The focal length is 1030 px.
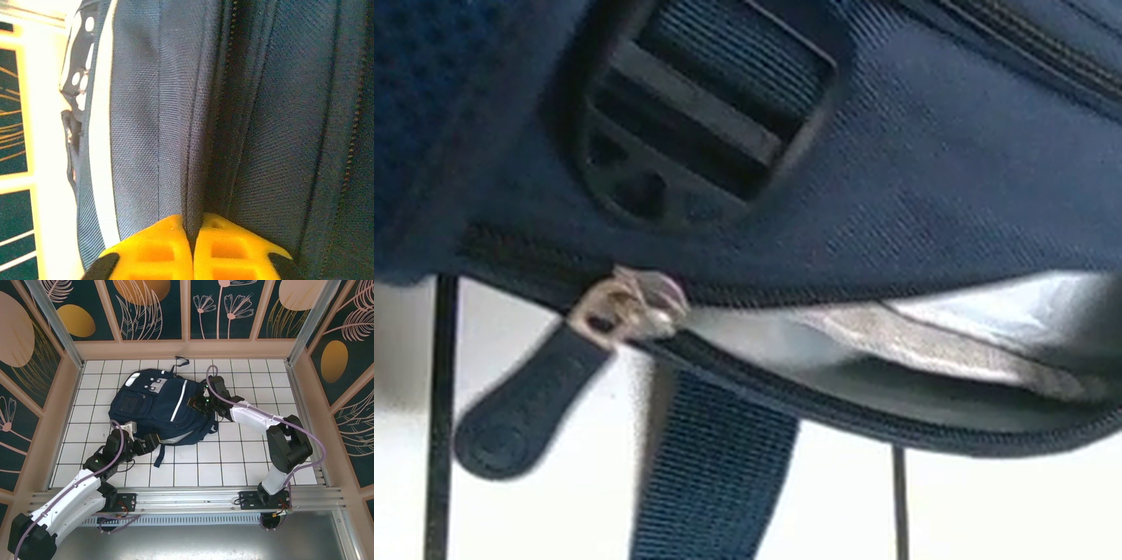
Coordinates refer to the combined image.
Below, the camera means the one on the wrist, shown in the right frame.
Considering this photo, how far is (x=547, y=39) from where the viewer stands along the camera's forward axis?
89 mm

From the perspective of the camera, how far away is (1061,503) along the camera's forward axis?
0.257 metres

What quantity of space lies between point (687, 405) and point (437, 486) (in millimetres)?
46

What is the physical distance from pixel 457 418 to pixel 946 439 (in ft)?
0.267

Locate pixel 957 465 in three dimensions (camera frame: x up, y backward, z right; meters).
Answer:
(-0.043, -0.239, 0.049)

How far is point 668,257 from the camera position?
0.110 m

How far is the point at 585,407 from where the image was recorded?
0.628ft

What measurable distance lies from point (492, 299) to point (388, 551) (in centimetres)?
4.3

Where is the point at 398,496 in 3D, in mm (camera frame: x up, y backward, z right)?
(-34, -173, -55)

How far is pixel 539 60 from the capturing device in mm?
89

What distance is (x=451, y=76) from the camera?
0.088 meters

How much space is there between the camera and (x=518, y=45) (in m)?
0.088

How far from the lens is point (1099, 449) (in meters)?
0.267

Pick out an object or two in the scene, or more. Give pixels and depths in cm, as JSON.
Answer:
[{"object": "black buckle", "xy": [704, 83], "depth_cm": 9.8}]
